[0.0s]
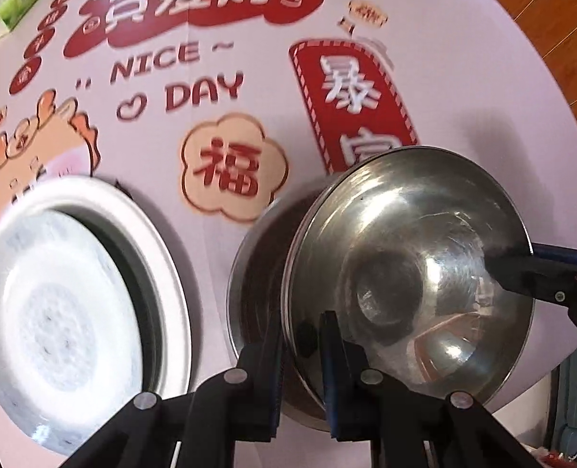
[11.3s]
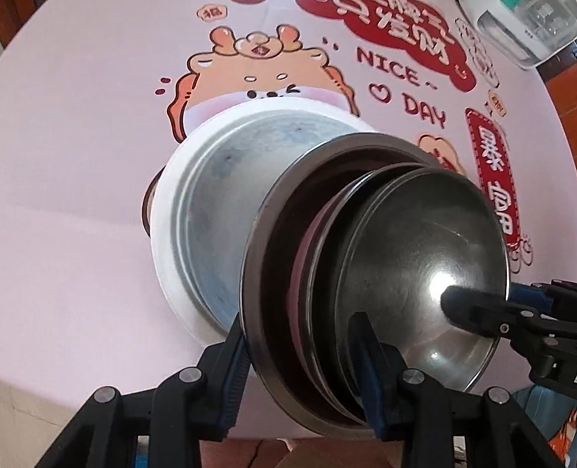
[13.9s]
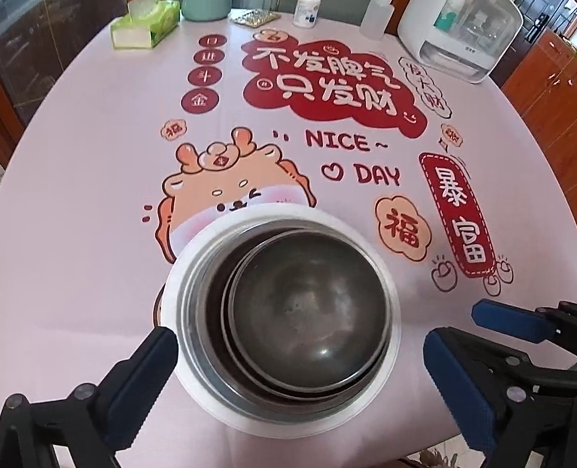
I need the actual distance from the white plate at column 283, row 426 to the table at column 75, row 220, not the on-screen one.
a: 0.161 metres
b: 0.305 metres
b
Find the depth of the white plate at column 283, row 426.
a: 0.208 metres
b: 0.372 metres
a
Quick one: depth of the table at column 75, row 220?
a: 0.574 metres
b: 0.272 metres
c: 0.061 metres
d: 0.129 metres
b
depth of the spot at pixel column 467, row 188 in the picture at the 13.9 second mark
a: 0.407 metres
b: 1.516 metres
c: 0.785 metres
a
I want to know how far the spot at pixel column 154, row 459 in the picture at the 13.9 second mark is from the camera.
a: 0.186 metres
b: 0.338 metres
a
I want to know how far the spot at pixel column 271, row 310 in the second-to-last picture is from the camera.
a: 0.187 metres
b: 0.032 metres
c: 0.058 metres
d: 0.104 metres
d
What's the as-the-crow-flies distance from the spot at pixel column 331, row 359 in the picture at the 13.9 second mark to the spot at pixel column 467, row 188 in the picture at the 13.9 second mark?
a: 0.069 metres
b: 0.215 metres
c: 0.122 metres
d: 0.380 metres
d
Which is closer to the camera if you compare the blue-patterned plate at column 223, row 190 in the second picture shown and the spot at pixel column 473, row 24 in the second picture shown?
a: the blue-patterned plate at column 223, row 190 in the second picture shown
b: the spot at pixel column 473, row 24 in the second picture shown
a
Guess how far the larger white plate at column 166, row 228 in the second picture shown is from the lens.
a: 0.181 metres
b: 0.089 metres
a
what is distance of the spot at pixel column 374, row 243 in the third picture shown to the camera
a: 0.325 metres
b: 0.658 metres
a
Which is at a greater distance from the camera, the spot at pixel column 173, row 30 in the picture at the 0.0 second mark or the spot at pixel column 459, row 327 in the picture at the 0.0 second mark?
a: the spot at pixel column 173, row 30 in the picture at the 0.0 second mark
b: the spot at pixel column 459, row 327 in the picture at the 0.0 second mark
a
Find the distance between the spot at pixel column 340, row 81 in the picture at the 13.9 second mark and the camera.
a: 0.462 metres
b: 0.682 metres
a
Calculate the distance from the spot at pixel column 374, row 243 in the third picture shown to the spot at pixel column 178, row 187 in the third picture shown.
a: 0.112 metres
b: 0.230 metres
b
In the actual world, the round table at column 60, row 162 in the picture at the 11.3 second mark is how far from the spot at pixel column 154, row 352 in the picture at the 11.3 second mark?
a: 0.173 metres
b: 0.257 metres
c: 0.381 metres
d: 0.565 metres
a
